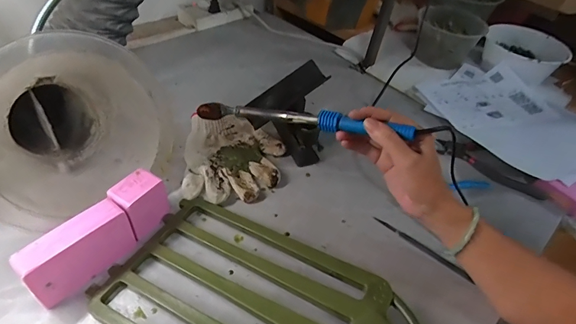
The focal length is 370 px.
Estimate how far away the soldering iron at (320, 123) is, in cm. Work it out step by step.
Edges: (198, 108), (416, 131)
True size across the line of sight ~ 27.2 cm
Size in pixels = sqrt((416 - 198)**2 + (131 - 108)**2) = 219 px
Depth = focal length * true size / size in pixels = 370 * 27.2 / 219 = 46.0 cm
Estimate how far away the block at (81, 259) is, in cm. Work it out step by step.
Edges: (25, 285), (128, 218)
True size across the line of sight ~ 13.2 cm
Size in pixels = sqrt((128 - 25)**2 + (285 - 218)**2) = 123 px
Depth = focal length * true size / size in pixels = 370 * 13.2 / 123 = 39.7 cm
